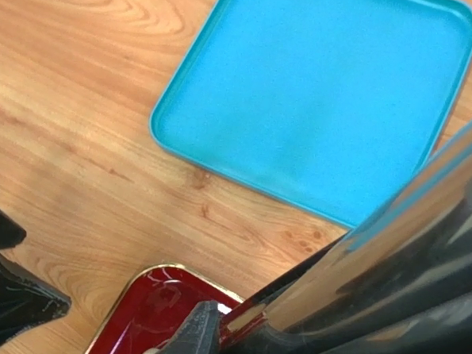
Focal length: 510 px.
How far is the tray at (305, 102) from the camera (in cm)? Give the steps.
Physical size: about 19.0 cm
Edge pixels: (201, 30), (440, 129)
Apparent size = sqrt((440 - 201)^2 + (129 - 30)^2) = 259 px
Depth = focal length * physical size / apparent size = 510 * 19.0 / 259 = 37.4 cm
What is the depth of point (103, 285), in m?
0.351
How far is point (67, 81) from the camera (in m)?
0.395
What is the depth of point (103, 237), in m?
0.360
